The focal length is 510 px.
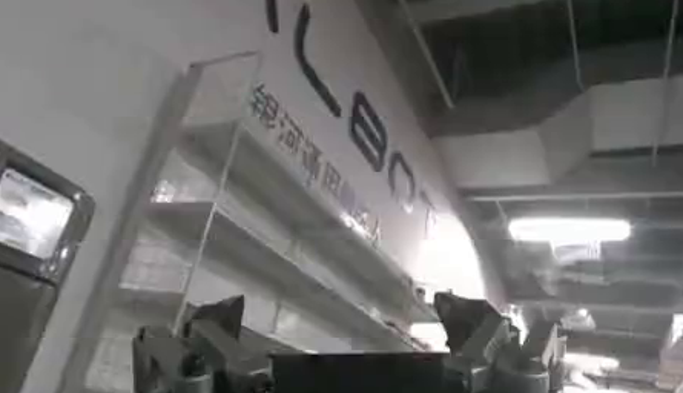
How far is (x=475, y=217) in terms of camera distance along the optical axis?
709.5cm

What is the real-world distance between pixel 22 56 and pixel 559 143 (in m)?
4.902

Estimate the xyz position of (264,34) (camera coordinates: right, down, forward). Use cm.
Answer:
(-41.6, -87.0, 270.8)

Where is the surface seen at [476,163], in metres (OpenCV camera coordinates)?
(1.475, -0.362, 5.641)

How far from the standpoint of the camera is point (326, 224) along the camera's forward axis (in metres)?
2.796

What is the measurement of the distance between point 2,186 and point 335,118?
9.479 ft

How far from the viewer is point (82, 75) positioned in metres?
1.721

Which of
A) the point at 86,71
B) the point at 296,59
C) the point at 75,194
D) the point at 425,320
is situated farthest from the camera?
the point at 425,320

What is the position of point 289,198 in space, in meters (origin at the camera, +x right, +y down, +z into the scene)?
(-0.262, 0.011, 2.519)

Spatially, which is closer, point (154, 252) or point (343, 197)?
point (154, 252)

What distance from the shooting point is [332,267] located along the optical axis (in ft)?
10.796

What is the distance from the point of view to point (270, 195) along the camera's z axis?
2511mm

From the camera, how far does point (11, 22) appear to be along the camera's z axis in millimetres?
1515

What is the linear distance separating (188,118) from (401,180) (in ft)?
8.893

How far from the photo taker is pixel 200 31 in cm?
226.3

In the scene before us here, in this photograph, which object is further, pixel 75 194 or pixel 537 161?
pixel 537 161

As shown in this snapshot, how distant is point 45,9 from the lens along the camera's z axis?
161.2 cm

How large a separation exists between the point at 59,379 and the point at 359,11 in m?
3.183

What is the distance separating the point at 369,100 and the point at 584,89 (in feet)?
7.383

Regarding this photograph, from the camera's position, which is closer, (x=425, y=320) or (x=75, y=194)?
(x=75, y=194)

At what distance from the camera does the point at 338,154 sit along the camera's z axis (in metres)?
3.410

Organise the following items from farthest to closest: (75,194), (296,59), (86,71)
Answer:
(296,59)
(86,71)
(75,194)

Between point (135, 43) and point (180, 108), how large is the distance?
29.8 cm
